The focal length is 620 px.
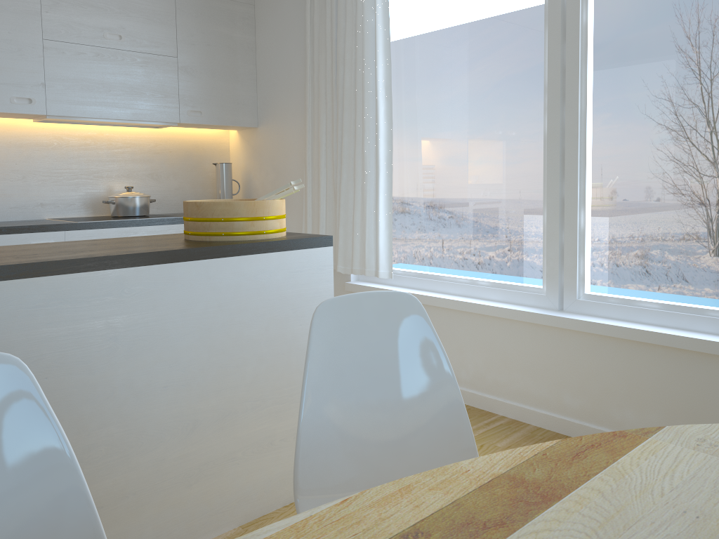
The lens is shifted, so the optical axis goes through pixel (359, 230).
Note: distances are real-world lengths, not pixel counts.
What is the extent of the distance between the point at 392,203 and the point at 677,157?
158 centimetres

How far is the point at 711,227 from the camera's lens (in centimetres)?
239

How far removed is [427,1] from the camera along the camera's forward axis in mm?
3345

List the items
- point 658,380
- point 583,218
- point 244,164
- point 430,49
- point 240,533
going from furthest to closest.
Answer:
point 244,164
point 430,49
point 583,218
point 658,380
point 240,533

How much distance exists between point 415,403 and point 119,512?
3.34ft

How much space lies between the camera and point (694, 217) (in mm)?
2434

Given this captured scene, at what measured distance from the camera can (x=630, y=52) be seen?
2.57 metres

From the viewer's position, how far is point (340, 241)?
3.62 metres

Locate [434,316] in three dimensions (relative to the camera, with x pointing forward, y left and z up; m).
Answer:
(3.32, -0.40, -0.46)

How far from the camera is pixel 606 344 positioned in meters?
2.63

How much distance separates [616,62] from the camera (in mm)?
2621

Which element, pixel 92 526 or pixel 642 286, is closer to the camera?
pixel 92 526

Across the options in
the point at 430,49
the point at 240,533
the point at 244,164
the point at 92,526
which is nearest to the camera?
the point at 92,526

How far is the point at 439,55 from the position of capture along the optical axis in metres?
3.30

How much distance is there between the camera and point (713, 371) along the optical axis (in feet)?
7.65

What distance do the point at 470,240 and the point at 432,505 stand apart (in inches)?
98.5

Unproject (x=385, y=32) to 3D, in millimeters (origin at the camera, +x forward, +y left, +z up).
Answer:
(3418, -145, 1088)

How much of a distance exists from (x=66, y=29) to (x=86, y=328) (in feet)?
8.08

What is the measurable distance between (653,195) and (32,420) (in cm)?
237

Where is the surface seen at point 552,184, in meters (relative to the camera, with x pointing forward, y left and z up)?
(2.84, -0.88, 0.21)

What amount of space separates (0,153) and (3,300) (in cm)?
250

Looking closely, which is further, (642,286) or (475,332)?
(475,332)

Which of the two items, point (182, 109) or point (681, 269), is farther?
point (182, 109)
